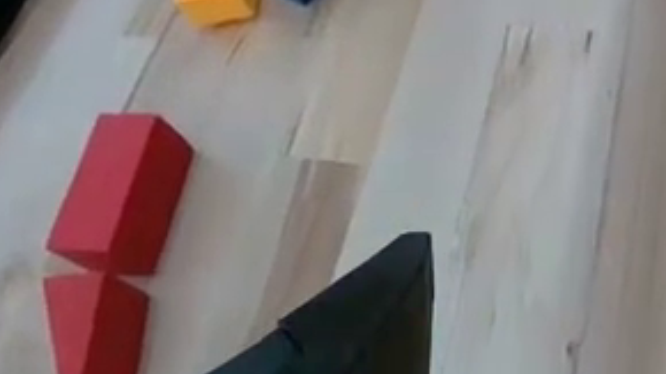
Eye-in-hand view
Between point x=605, y=189 and point x=122, y=274, the one more in the foreground is point x=605, y=189.
Between point x=602, y=205 and point x=359, y=28, the one more in the foreground is point x=602, y=205.
Between point x=155, y=14 and point x=72, y=253, the one more in the foreground is point x=72, y=253.
From point x=359, y=28 to point x=72, y=253 it is 15.4 cm.
The estimated depth of point x=529, y=239 from the camera is 27.6 cm.
Point x=529, y=239 and point x=602, y=205 are 3.1 cm apart.
